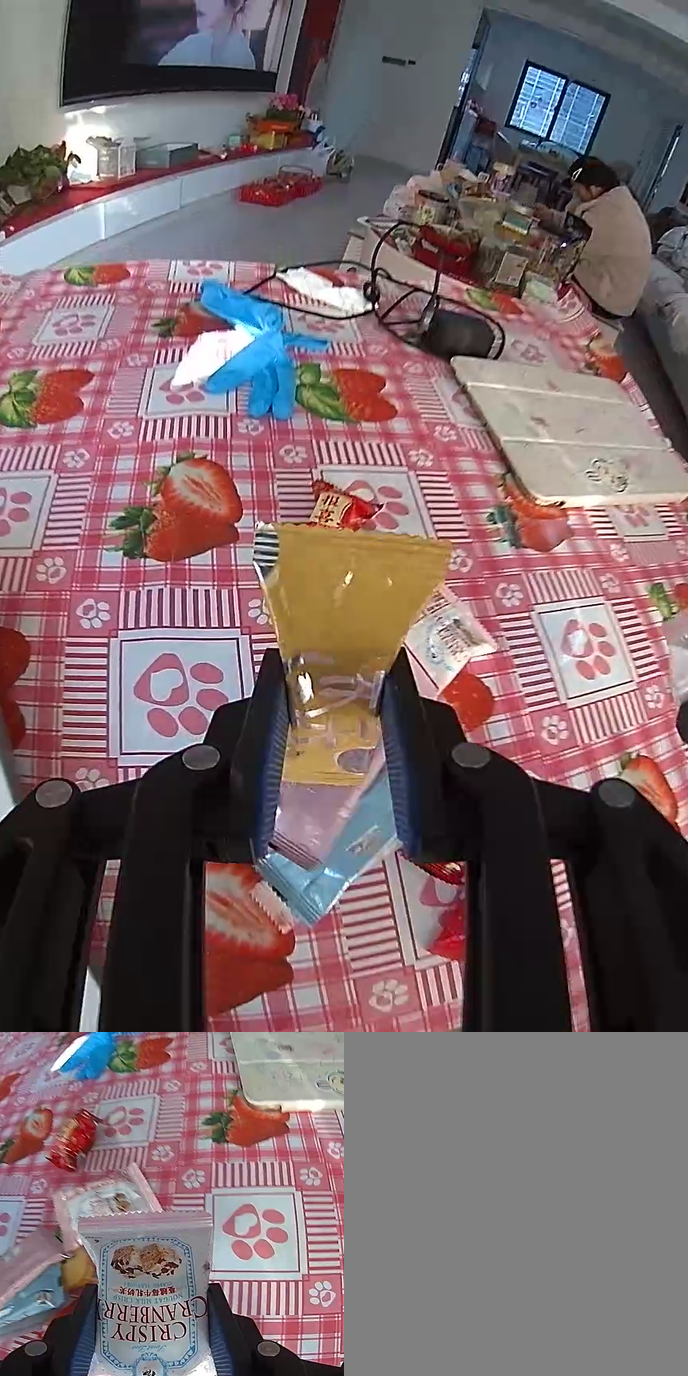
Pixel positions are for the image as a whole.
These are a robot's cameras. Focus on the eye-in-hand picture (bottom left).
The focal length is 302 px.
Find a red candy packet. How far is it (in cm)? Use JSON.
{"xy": [74, 1139], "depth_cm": 26.7}
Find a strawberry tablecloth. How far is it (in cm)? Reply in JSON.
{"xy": [297, 1222], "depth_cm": 20.1}
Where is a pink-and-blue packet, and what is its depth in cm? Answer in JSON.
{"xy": [17, 1296], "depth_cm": 20.4}
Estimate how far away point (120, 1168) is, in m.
0.27
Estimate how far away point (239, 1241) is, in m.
0.21
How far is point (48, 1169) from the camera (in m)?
0.29
